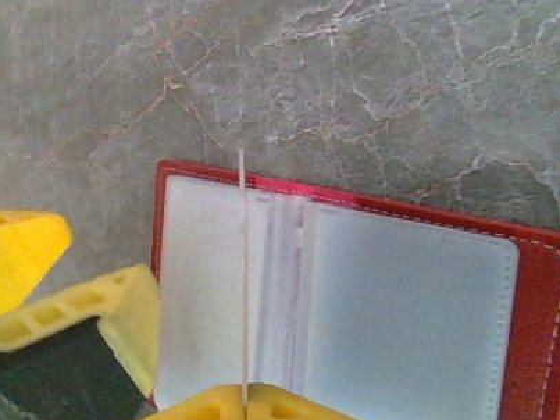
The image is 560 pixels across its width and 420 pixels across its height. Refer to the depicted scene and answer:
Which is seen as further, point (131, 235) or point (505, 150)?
point (131, 235)

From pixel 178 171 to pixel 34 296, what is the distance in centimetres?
17.9

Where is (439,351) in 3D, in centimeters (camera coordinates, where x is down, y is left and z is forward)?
(3.5, -3.9, 13.7)

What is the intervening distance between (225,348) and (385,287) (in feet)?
0.225

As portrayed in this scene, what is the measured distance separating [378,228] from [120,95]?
0.153 metres

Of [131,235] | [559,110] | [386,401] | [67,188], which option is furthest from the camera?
[67,188]

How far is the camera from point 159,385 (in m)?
0.223

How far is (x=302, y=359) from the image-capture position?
6.56 inches

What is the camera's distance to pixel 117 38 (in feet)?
0.813

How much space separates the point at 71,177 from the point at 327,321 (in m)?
0.190

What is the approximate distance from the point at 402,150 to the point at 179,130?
0.336 feet

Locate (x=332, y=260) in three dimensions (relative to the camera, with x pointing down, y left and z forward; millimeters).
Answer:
(15, -15, 158)

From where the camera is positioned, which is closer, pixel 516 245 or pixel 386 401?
pixel 516 245

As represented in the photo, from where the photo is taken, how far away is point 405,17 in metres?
0.141

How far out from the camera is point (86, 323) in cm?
15.0

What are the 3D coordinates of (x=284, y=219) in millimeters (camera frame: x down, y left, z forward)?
(3, -1, 170)

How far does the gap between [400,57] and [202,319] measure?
0.114 m

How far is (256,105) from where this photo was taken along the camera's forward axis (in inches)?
7.18

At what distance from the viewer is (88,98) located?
27.2cm

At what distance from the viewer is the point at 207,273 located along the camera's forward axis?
19.5cm

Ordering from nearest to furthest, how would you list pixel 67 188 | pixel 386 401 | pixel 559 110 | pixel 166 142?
1. pixel 559 110
2. pixel 386 401
3. pixel 166 142
4. pixel 67 188

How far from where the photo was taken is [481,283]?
0.129m

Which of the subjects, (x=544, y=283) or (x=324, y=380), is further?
(x=324, y=380)
